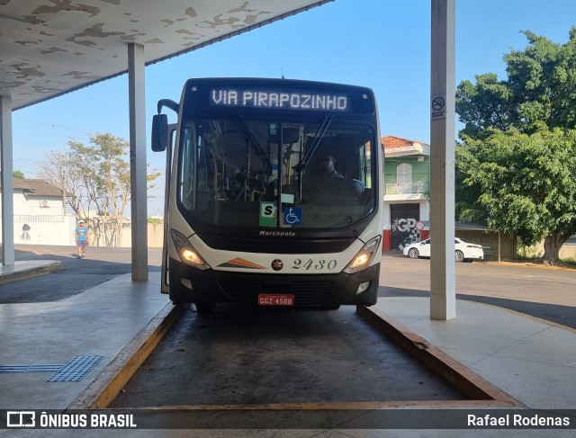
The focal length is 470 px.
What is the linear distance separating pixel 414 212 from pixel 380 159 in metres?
29.8

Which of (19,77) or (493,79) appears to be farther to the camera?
(493,79)

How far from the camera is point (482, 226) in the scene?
2919 centimetres

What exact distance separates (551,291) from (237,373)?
12.1 metres

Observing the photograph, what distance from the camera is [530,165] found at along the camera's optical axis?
2203 cm

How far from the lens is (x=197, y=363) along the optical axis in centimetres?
534

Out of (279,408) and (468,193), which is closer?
(279,408)

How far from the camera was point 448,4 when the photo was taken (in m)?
6.58

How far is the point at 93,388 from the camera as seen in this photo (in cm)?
395

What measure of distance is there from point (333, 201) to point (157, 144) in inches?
101

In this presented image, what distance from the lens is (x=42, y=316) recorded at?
23.2ft

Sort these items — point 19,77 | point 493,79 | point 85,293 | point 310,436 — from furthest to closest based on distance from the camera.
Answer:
1. point 493,79
2. point 19,77
3. point 85,293
4. point 310,436

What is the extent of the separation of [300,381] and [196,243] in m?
2.03

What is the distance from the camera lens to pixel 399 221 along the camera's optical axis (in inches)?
1405

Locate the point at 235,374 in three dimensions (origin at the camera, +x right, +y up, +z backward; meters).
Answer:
(-0.56, -1.64, -4.96)

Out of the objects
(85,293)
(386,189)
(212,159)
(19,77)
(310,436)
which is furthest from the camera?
(386,189)

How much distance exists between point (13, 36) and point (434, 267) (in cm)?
955

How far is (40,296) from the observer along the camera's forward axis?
31.7 ft

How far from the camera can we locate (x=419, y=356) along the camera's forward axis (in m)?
5.44

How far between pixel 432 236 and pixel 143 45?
787cm

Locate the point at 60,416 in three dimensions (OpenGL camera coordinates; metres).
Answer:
(-1.70, -1.48, -3.52)

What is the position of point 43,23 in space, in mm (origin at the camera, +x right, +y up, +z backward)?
(-4799, 3836, -9242)

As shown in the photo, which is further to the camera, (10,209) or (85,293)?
(10,209)
